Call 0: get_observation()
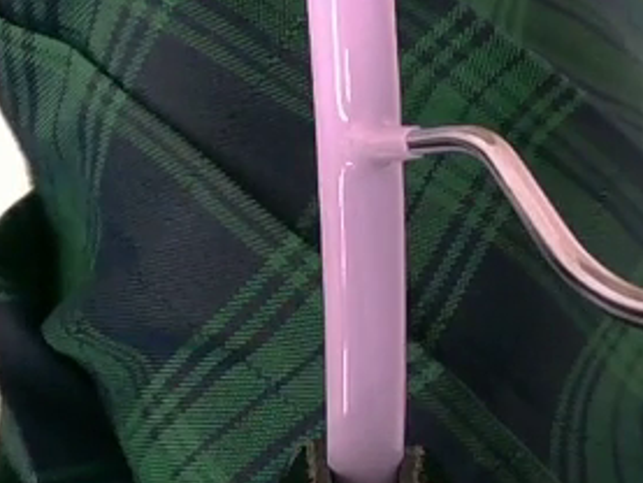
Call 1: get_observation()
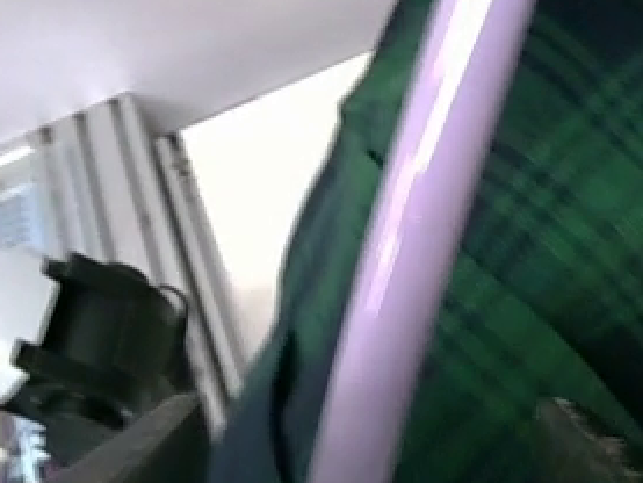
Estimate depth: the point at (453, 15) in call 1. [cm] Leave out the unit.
12.4
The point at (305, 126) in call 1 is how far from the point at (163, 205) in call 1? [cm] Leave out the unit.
12.4
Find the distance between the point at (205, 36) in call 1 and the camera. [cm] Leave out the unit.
71.1
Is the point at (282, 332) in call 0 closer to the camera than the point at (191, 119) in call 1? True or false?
True
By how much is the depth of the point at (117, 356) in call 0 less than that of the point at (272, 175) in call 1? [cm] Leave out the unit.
47.5
